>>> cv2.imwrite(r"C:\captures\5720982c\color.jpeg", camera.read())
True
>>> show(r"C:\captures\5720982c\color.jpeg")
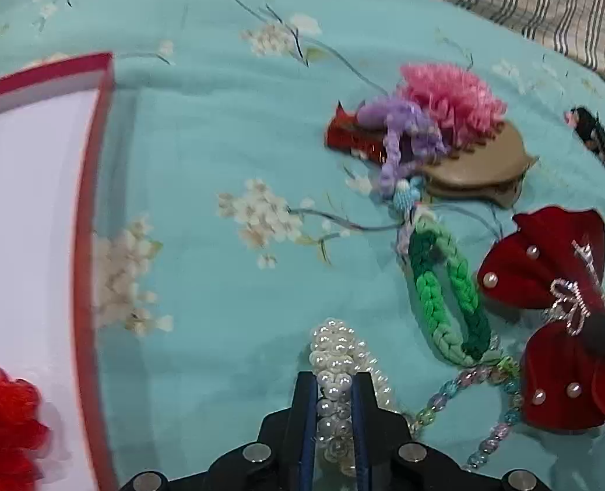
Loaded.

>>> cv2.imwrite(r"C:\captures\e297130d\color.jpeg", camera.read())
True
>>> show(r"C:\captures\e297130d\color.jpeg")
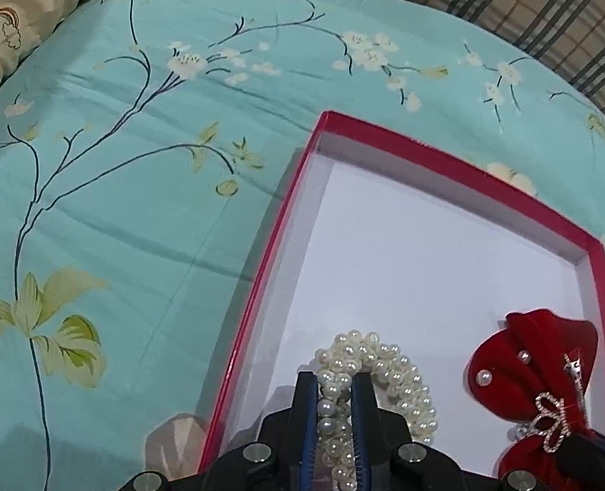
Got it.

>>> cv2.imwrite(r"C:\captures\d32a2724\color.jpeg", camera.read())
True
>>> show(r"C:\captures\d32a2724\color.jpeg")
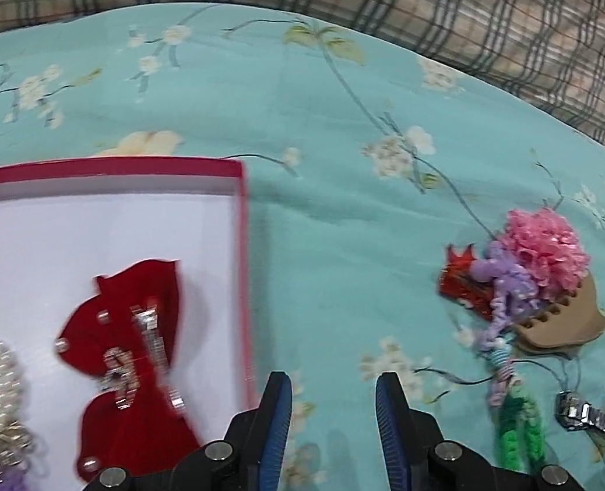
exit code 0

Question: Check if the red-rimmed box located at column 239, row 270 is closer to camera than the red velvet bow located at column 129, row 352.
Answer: no

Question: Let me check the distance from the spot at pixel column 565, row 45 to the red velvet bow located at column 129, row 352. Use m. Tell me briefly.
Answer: Roughly 0.60 m.

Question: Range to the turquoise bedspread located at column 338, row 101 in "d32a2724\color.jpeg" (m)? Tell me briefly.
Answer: Roughly 0.29 m from the viewpoint.

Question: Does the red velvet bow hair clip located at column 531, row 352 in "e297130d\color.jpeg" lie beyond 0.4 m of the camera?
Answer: no

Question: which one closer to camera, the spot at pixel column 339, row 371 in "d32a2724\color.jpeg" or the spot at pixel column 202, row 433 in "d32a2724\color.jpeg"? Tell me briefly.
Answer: The spot at pixel column 202, row 433 in "d32a2724\color.jpeg", by the look of it.

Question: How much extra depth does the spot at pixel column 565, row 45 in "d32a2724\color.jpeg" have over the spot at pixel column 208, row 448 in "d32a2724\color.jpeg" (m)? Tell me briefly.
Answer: 0.28 m farther.

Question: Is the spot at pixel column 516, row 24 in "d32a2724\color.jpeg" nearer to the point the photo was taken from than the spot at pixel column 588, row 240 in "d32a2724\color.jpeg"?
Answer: no

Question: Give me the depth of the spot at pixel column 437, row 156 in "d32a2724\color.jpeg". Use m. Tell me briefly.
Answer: 0.30 m from the camera.

